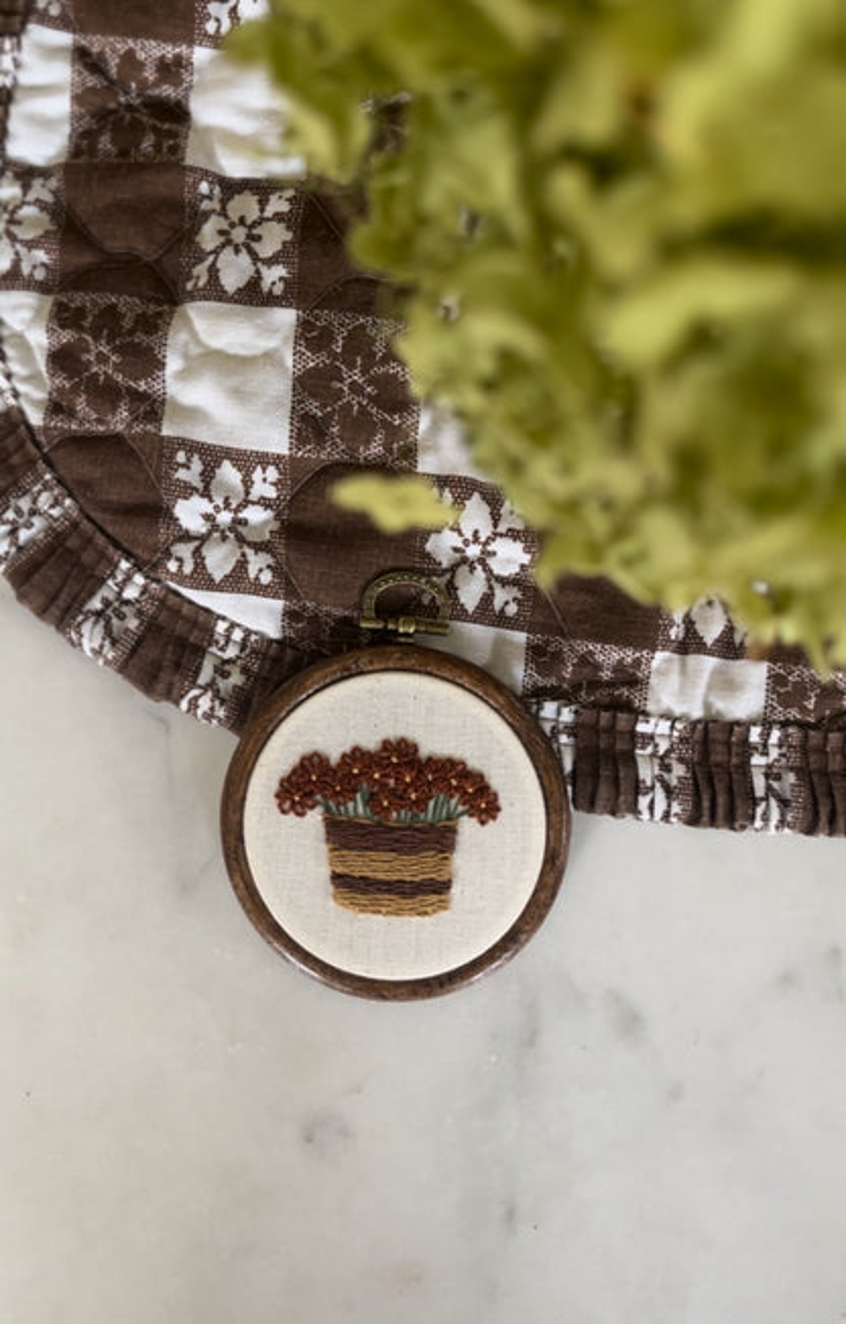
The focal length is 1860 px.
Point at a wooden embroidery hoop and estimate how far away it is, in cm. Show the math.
Location: (397, 666)
Opposite edges: (389, 576), (405, 999)
Span in the image = √((405 − 389)² + (999 − 576)²) = 423 px
Real span ≈ 9.9 cm
Distance from the camera = focal length × real span / span in the image = 1860 × 9.9 / 423 = 43.5 cm
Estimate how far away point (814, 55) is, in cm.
23.4
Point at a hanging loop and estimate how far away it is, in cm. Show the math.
Location: (405, 621)
Opposite edges: (363, 603), (448, 609)
Span in the image = √((448 − 363)² + (609 − 603)²) = 85 px
Real span ≈ 2.0 cm
Distance from the camera = focal length × real span / span in the image = 1860 × 2.0 / 85 = 43.8 cm
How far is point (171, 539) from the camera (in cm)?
44.4
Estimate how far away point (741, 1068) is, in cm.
45.6
